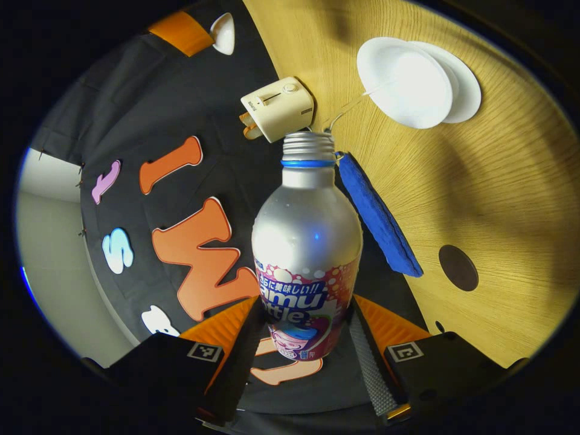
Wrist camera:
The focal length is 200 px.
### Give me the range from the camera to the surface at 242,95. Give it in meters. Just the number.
0.54

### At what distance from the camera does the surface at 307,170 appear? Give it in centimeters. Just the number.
9

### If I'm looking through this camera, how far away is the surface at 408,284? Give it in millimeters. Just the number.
430

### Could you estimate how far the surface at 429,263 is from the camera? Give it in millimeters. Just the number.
273

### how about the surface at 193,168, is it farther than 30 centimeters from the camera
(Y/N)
Y

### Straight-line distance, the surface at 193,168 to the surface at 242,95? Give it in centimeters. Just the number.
34

